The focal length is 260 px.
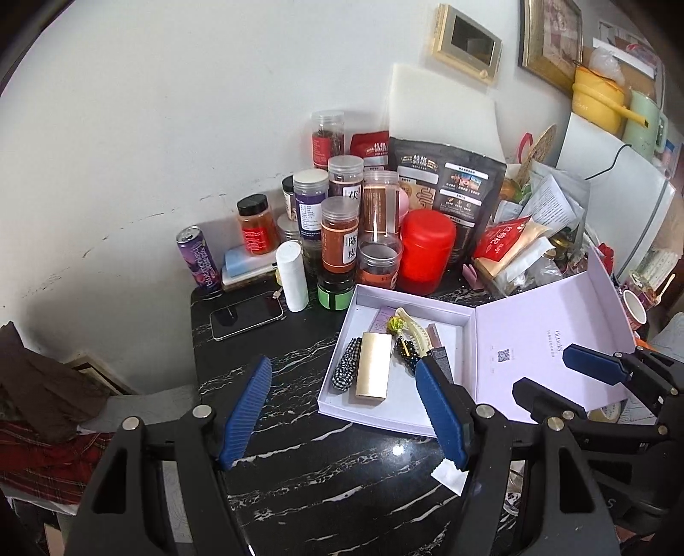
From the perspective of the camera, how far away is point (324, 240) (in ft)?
1.350

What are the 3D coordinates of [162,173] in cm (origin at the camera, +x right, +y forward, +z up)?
(-31.8, 35.5, 20.6)

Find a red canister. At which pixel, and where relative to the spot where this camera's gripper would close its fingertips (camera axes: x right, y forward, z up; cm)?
(426, 252), offset (14.7, 30.1, 9.7)

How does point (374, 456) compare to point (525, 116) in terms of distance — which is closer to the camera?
point (374, 456)

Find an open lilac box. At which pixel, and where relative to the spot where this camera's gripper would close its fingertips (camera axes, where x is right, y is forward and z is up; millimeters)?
(410, 300), offset (122, 320, 16)

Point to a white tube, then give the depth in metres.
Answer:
(291,276), 0.423 metres

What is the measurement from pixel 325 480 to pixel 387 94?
26.74 inches

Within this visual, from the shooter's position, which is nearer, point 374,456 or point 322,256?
point 374,456

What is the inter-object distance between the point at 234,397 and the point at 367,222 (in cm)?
37.0

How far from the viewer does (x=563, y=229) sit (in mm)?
467

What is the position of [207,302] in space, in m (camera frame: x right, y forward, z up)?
(-0.284, 0.506, -0.028)

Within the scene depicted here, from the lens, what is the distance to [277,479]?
0.292 metres

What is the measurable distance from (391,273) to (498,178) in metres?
0.273

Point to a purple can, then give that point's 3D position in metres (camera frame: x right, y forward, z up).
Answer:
(199, 259), at (-0.275, 0.454, 0.058)

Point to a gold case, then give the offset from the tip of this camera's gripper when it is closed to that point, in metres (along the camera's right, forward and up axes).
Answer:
(374, 366), offset (0.048, 0.236, -0.076)

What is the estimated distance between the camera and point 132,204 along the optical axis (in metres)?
0.358

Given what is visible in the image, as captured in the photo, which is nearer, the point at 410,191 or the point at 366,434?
the point at 366,434

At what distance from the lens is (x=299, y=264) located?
0.418 metres

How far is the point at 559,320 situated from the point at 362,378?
12.11 inches

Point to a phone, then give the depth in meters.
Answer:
(246, 315), 0.479 meters

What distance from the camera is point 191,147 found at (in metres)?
0.352

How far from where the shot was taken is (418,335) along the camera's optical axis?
0.423 m

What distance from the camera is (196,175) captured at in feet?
1.282
